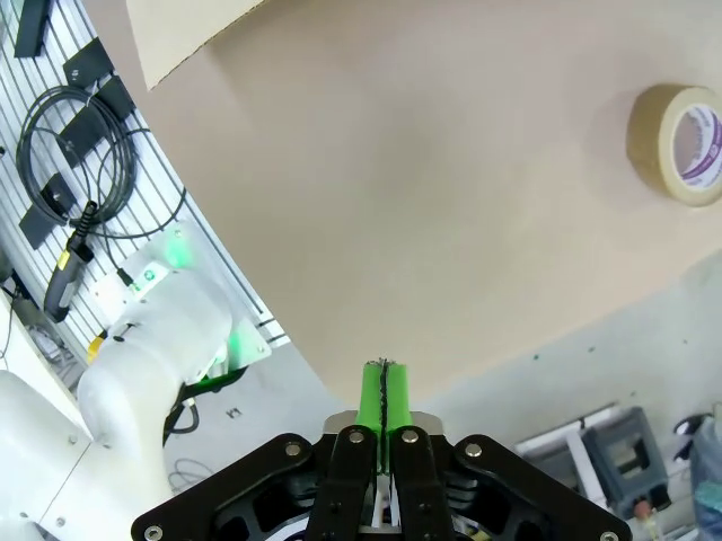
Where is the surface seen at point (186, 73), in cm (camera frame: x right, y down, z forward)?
(-15.7, -18.5, 31.0)

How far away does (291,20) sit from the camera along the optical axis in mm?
289

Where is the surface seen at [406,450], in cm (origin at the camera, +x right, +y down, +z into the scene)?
(1.1, 4.4, 9.8)

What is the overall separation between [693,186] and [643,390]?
161.8 cm

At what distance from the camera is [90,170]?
0.498m

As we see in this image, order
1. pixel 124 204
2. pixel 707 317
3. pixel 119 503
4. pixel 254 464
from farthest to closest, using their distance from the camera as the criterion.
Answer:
pixel 707 317, pixel 124 204, pixel 119 503, pixel 254 464

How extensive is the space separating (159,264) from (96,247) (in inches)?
5.14

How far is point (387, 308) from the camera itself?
1.304 feet

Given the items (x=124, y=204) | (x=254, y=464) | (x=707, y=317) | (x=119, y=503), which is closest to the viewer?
(x=254, y=464)

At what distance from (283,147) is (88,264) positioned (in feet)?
1.464

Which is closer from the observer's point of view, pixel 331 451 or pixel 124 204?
pixel 331 451

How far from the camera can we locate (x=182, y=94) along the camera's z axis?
31.8cm

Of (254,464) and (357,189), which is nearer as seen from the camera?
(254,464)

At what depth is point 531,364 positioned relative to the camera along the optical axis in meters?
1.421

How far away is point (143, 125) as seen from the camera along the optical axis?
47.1 cm

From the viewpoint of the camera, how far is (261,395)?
158.0cm

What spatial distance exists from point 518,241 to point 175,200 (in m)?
0.439

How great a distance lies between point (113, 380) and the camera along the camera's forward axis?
1.155 feet

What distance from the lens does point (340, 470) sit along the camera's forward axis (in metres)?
0.090

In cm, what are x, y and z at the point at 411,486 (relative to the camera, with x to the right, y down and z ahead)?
(1.1, 4.7, 8.4)

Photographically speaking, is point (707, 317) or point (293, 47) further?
point (707, 317)

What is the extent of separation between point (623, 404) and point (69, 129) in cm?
204.1

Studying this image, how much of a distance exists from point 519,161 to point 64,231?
2.162 feet
